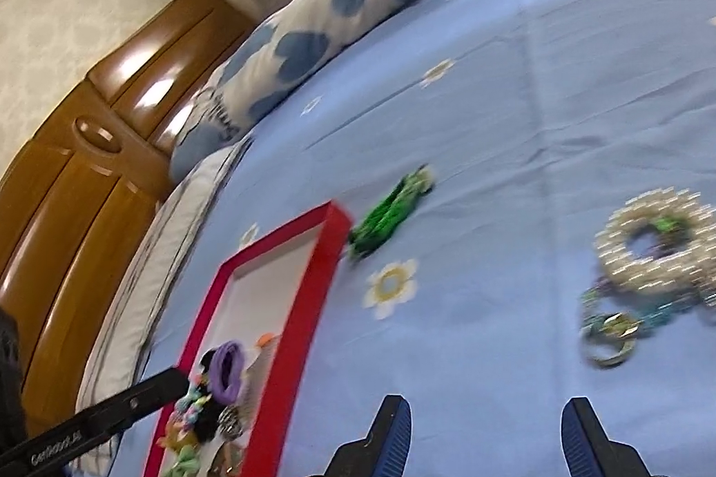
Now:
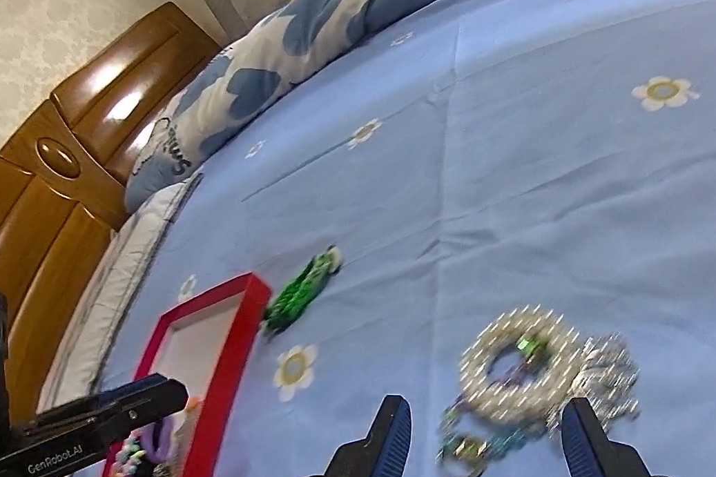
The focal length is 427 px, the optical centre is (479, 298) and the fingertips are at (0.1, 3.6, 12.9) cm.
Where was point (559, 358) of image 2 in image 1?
[701, 229]
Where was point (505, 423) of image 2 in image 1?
[655, 294]
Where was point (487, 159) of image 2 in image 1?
[580, 80]
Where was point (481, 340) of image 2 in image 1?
[613, 224]
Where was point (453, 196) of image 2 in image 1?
[551, 111]
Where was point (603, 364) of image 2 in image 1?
out of view
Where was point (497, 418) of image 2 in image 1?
[647, 289]
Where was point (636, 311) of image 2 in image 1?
out of view
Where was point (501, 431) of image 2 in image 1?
[649, 307]
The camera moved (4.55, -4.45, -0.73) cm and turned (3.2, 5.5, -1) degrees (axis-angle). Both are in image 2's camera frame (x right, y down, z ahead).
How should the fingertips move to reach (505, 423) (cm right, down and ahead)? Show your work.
Match in image 1: (655, 294)
Lens distortion: too large to triangulate
Estimated depth: about 17.7 cm
Right of the camera = (x - centre x) * depth / focal length = (505 - 479) * 17.7 / 427 = 1.1 cm
Down from the camera = (y - centre y) * depth / focal length = (423 - 298) * 17.7 / 427 = 5.2 cm
From the fingertips = (right, down, depth) - fingertips = (1.1, 5.2, 17.7) - (0.1, 3.6, 12.9) = (1.0, 1.6, 4.8) cm
Between the fingers? no
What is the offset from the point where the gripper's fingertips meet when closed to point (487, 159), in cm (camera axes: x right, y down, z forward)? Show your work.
Match in image 1: (580, 80)
Lens distortion: too large to triangulate
Estimated depth: about 31.3 cm
Right of the camera: about 0.6 cm
Down from the camera: about -10.6 cm
From the fingertips = (right, down, depth) - fingertips = (0.6, -10.6, 31.3) - (0.1, 3.6, 12.9) = (0.5, -14.2, 18.4) cm
Between the fingers? no
